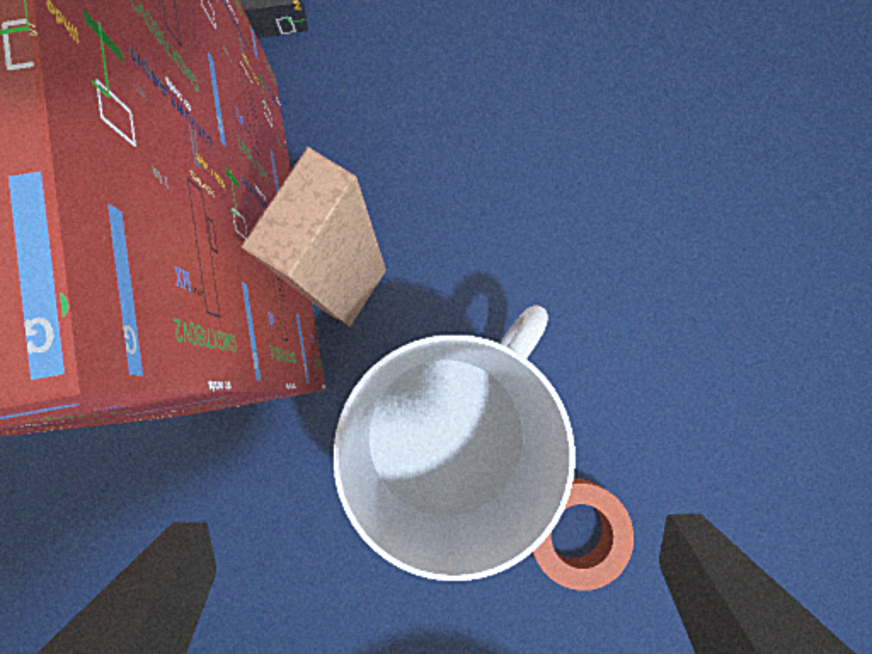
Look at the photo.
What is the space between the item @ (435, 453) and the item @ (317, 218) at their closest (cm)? 3.3
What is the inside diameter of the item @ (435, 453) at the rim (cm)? 9.1
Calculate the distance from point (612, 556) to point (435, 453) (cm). 10.4
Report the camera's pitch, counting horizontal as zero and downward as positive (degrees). 84
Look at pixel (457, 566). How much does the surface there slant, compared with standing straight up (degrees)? 1
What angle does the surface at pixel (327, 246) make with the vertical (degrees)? 0
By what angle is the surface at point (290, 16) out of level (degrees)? 90
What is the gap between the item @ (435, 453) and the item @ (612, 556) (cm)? 1.2
